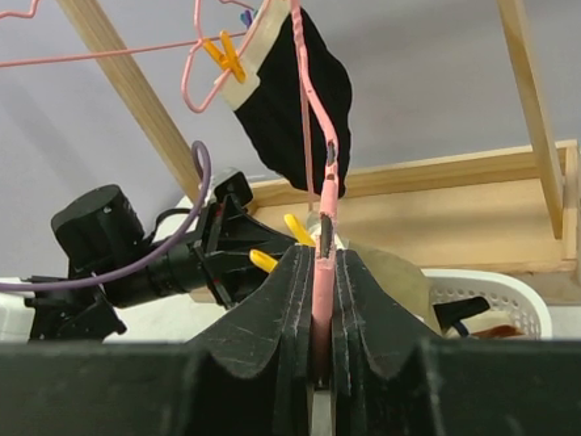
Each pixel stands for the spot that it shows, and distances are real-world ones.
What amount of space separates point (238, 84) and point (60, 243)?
224 millimetres

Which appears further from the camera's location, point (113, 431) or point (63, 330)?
point (63, 330)

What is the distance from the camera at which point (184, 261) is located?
48.2 centimetres

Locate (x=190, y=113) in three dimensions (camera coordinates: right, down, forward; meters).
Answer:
(-0.204, -0.215, 1.066)

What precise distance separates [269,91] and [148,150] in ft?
2.027

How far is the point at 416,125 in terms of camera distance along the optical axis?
33.62 inches

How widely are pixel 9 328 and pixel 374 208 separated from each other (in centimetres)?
52.7

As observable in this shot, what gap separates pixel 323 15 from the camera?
785 mm

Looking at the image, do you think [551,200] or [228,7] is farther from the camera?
[228,7]

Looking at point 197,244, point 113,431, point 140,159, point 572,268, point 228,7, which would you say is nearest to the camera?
point 113,431

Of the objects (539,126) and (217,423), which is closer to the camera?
(217,423)

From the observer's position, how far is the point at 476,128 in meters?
0.807

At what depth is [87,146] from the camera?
100.8 cm

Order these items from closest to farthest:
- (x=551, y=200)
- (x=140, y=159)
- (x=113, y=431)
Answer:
1. (x=113, y=431)
2. (x=551, y=200)
3. (x=140, y=159)

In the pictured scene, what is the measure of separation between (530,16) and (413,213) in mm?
315

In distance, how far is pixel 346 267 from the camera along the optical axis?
0.120m

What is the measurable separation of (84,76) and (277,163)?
611 millimetres

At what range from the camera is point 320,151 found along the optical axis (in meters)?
0.624

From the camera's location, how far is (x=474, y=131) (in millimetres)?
815

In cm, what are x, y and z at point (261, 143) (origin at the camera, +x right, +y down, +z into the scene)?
(-3.1, -8.2, 57.0)

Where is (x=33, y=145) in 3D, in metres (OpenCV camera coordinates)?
(-0.448, -0.128, 0.922)

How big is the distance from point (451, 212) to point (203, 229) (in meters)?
0.391

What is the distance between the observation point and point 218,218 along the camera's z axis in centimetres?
49.7
